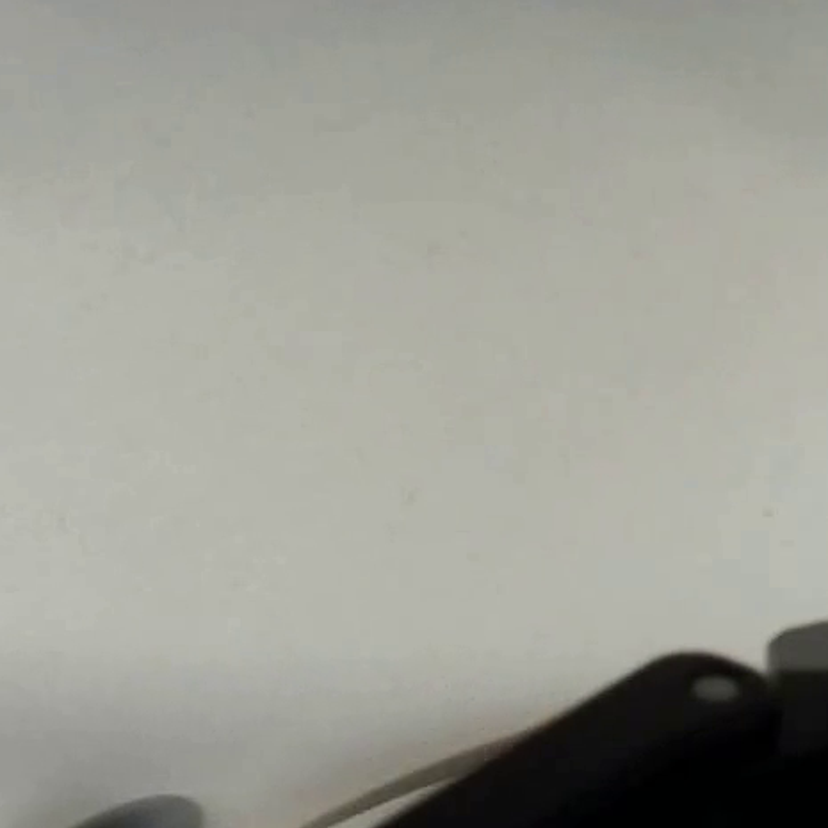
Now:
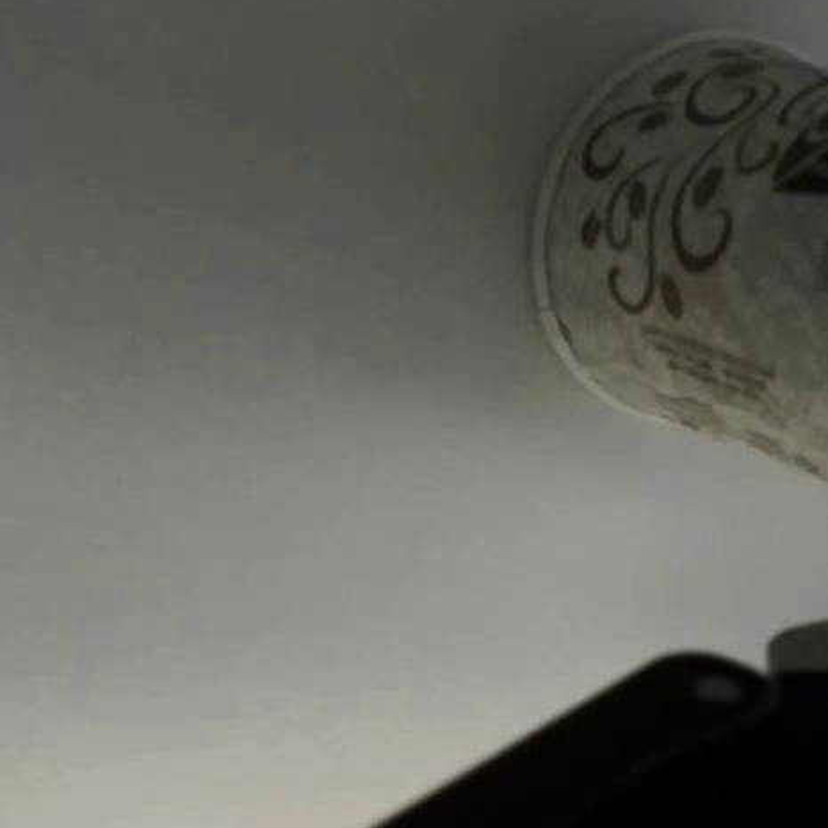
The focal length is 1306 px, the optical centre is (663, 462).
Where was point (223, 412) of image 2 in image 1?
out of view
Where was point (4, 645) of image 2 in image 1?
[684, 23]
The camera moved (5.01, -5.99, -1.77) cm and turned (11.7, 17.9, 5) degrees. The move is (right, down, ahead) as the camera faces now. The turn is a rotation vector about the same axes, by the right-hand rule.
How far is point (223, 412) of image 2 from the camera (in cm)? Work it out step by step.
Same point in image 1: out of view, so can't triangulate
Depth ≈ 24.7 cm
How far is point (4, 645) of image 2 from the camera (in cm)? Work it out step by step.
Same point in image 1: (684, 23)
Lens distortion: small
With the camera's turn undone = (684, 23) rotated by (-11.7, -17.9, -5) degrees = (245, 310)
Shift in y = 310 - 645 = -335 px
Pixels from centre = 310 - 462 = -152 px
Depth = (focal length · move down - pixels from centre · move ahead) / shift = (1306 · (-5.99) - (-152) · (-1.77)) / (-335) = (-7822.94 - 269.04) / (-335) = -8091.98 / (-335) = 24.2 cm
